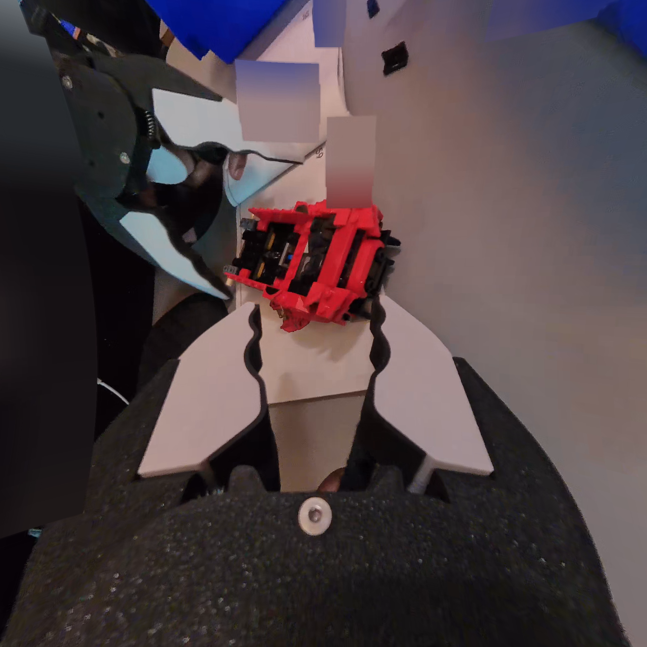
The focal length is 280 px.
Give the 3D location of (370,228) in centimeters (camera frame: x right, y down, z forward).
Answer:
(2.4, -4.7, 14.0)

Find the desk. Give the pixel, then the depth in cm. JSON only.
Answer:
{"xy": [509, 242], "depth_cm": 12.9}

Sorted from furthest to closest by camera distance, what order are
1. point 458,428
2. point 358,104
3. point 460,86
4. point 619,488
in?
point 358,104 > point 460,86 > point 619,488 > point 458,428

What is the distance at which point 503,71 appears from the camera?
0.148m

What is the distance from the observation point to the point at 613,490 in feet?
0.312

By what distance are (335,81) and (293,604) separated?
299 mm

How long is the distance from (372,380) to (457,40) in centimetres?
21.5

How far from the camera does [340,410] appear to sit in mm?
161

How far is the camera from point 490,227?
136 mm

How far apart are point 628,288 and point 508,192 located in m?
0.063

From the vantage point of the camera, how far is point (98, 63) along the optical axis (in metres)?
0.158

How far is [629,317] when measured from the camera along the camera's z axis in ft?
0.334

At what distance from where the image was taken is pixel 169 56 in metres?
0.523

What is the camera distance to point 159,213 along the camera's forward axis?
0.200 meters

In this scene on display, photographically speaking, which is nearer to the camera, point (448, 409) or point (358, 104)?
point (448, 409)

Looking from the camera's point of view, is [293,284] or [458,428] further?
[293,284]

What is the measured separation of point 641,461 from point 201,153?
0.285 metres

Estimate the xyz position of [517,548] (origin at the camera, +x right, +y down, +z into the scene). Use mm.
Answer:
(34, 39, 49)
